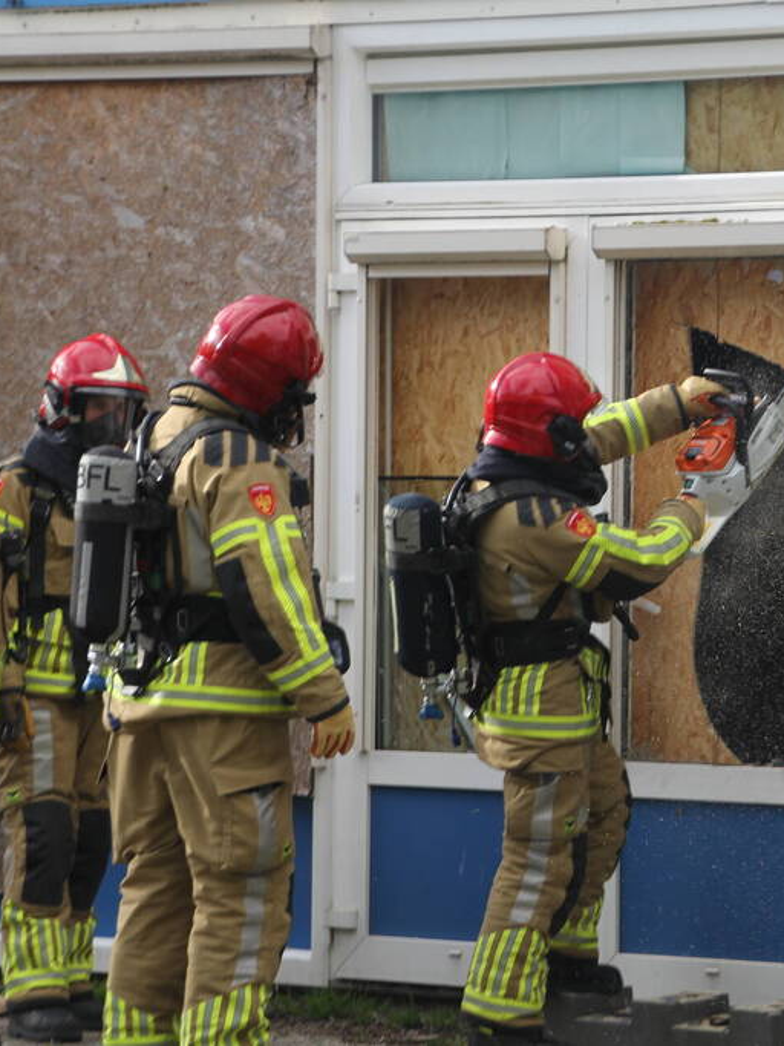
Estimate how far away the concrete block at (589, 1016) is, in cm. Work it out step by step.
Opposite edges: (545, 1010), (632, 1011)
Actual size: about 27.9 cm
Size in the image = sqrt((632 - 545)^2 + (1011 - 1010)^2) = 87 px
Focal length: about 4610 px
Depth = focal length * actual size / size in the image = 4610 * 27.9 / 87 = 1478.4 cm
